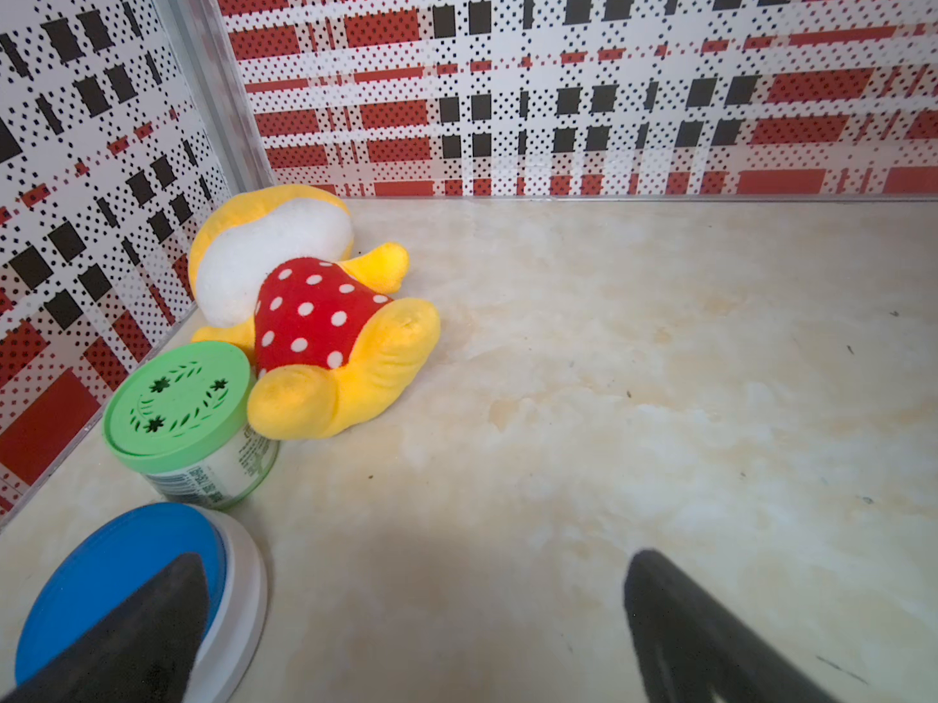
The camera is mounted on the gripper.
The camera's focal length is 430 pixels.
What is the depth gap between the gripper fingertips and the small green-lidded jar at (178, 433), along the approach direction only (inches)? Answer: 3.6
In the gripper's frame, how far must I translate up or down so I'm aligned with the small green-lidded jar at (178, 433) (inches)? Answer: down 1.5
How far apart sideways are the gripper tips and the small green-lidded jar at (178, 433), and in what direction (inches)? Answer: left 4.2
